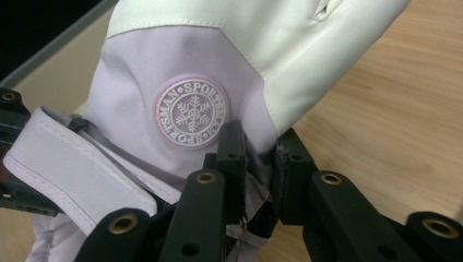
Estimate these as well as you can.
The round snowflake badge: how wide? Measure in cm. 2.5
